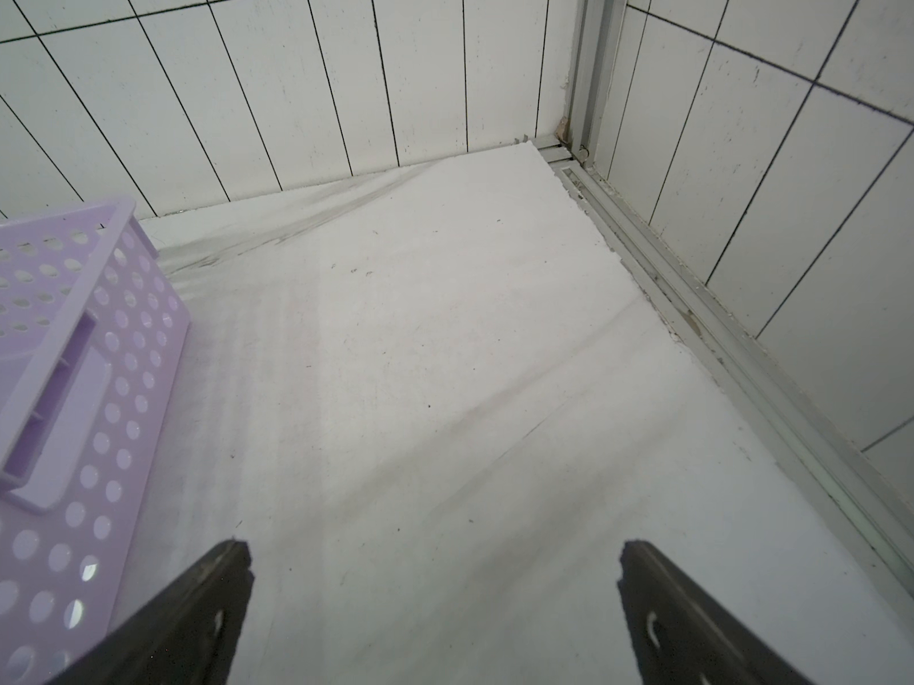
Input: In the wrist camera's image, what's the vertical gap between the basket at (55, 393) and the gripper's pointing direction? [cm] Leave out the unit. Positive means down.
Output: -0.7
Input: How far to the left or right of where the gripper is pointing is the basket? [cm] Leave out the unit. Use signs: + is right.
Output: -14.4
